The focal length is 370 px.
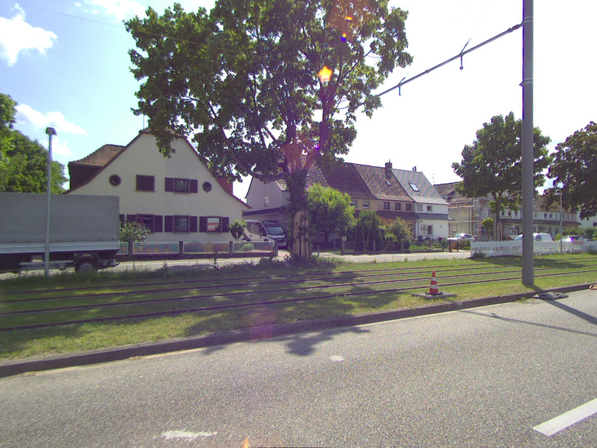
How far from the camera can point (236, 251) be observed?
79.1ft

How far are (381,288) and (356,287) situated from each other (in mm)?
724

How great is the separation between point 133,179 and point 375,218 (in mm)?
20550

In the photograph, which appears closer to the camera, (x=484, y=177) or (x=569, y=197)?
(x=484, y=177)

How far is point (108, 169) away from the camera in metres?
25.6

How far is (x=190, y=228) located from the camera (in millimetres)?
28417

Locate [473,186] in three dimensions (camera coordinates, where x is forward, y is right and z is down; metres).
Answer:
(25.74, 12.20, -2.49)

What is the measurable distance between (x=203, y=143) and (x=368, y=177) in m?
32.7

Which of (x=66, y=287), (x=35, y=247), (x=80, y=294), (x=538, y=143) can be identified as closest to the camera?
(x=80, y=294)

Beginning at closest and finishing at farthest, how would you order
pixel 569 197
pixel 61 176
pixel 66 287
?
pixel 66 287, pixel 569 197, pixel 61 176

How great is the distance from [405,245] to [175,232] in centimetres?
1946

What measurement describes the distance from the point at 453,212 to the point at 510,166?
108 feet

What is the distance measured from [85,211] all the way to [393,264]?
12.8 m

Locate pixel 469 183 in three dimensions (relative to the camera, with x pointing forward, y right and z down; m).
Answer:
(25.62, 11.92, -2.73)

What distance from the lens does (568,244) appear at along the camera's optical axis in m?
30.1

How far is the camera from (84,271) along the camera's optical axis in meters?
11.4

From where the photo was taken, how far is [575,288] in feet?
34.2

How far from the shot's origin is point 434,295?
8.30 metres

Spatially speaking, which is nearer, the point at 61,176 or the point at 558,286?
the point at 558,286

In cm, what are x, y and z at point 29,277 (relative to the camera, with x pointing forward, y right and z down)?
(1058, -780, 149)

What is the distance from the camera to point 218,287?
10009 millimetres

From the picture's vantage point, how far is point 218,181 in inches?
1164

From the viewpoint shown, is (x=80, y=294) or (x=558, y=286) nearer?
(x=80, y=294)
